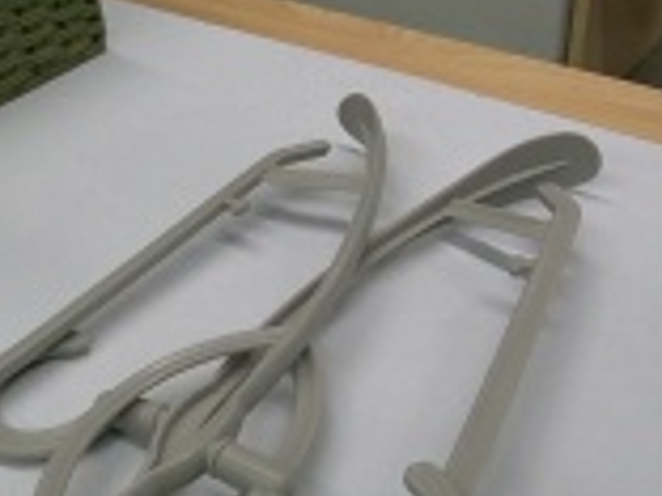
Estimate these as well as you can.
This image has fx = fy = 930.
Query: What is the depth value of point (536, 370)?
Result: About 334 millimeters.
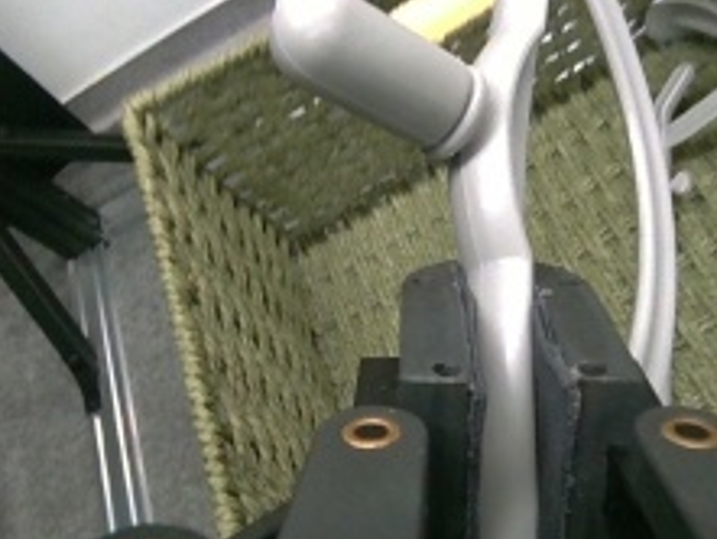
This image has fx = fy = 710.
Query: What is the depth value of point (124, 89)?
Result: About 1450 millimeters.
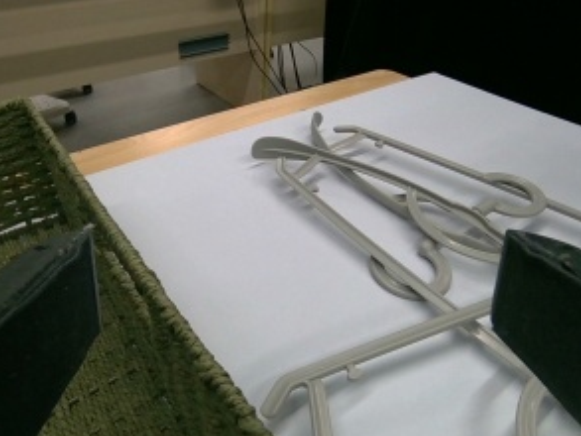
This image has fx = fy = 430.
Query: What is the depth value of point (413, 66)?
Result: About 1127 millimeters.
